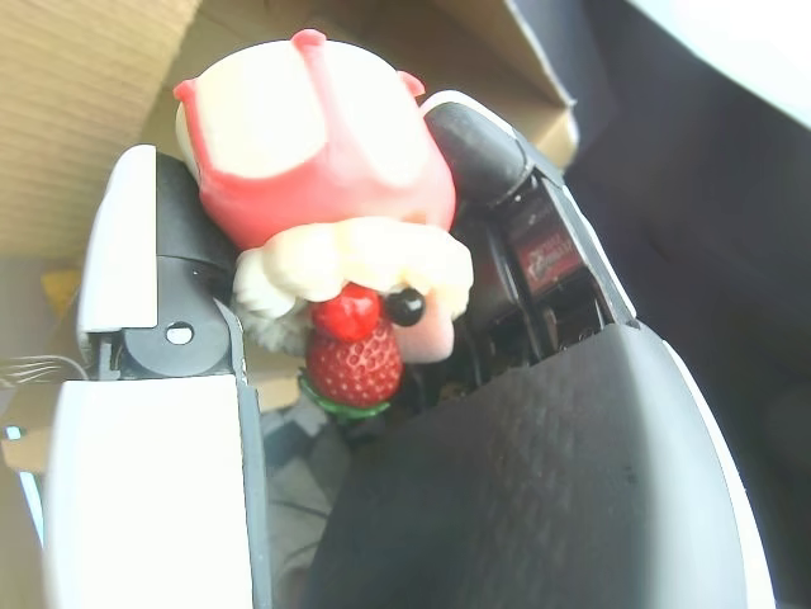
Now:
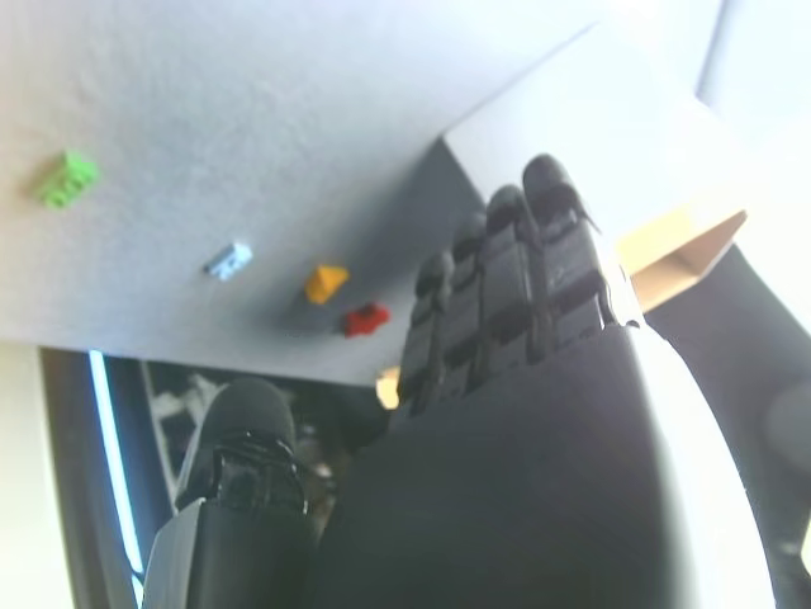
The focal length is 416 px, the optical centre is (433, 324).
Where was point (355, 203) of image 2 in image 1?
out of view
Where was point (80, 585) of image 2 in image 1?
out of view
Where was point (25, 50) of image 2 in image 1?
out of view
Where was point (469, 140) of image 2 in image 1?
out of view
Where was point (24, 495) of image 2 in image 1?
out of view
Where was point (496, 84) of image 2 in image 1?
out of view
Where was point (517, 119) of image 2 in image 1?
out of view
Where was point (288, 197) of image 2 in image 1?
out of view
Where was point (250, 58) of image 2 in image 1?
out of view
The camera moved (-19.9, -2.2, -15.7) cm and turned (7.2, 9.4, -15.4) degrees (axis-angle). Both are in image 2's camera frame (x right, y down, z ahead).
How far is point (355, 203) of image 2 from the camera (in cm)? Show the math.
Same point in image 1: out of view, so can't triangulate
Estimated depth ≈ 34.5 cm
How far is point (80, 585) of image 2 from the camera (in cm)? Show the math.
Same point in image 1: out of view, so can't triangulate
Estimated depth ≈ 44.3 cm
